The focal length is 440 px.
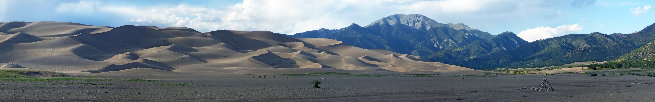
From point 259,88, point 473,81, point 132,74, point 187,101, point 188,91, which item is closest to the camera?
point 187,101

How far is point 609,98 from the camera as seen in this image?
79.2ft

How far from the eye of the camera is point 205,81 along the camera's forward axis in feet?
164

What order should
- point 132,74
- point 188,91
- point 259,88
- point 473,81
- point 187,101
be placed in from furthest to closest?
point 132,74 → point 473,81 → point 259,88 → point 188,91 → point 187,101

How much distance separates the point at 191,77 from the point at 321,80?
789 inches

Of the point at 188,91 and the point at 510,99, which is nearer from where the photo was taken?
the point at 510,99

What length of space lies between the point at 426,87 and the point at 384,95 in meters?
11.6

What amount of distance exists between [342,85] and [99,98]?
24194 millimetres

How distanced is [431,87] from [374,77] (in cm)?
4098

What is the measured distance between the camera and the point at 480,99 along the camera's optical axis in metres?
23.2

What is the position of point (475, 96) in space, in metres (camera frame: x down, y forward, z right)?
(2.61, 26.17, 8.47)

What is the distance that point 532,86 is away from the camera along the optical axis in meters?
42.8

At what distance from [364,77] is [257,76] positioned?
63.1 feet

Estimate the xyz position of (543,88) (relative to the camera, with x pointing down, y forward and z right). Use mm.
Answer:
(2808, 33843, 15880)

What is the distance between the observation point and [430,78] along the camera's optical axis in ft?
240

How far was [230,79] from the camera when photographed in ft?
189

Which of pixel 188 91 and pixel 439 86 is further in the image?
pixel 439 86

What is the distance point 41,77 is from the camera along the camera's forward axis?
54040 mm

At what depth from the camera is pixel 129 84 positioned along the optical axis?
38.3m

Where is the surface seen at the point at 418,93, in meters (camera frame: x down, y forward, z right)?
(2.70, 28.55, 5.74)

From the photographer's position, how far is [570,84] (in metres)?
45.4

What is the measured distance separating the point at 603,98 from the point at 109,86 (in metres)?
32.7
